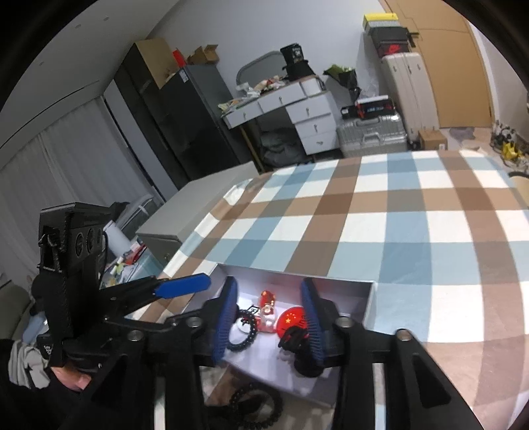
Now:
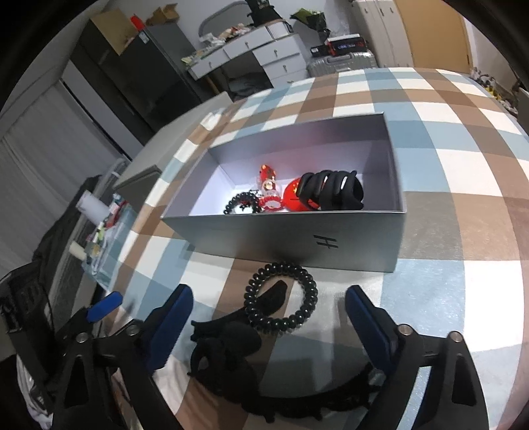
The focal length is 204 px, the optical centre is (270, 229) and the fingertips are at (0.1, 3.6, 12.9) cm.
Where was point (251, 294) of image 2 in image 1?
[234, 402]
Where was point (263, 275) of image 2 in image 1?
[246, 389]
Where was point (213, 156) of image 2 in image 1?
[223, 270]
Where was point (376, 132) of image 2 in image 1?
[363, 293]
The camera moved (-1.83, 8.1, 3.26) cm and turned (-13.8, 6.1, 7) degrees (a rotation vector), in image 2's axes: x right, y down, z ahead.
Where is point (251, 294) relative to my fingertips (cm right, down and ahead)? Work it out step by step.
Match in image 1: (234, 402)
Lens distortion: too large to triangulate
Estimated depth ≈ 13.7 cm
Right of the camera = (x - centre x) * depth / focal length = (251 - 270) * 13.7 / 204 = -1.3 cm
Down from the camera = (y - centre y) * depth / focal length = (294 - 229) * 13.7 / 204 = 4.4 cm
Offset = (right, down, depth) - fingertips = (-1.3, 4.4, 13.7) - (0.1, 3.6, 12.9) = (-1.4, 0.8, 0.8) cm
Between the fingers? maybe
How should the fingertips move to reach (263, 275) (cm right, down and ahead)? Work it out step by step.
Match in image 1: (246, 389)
Lens distortion: too large to triangulate
Estimated depth ≈ 14.6 cm
Right of the camera = (x - centre x) * depth / focal length = (263 - 270) * 14.6 / 204 = -0.5 cm
Down from the camera = (y - centre y) * depth / focal length = (275 - 229) * 14.6 / 204 = 3.3 cm
Offset = (right, down, depth) - fingertips = (-0.5, 3.3, 14.6) - (0.1, 3.6, 12.9) = (-0.6, -0.3, 1.7) cm
Between the fingers? no
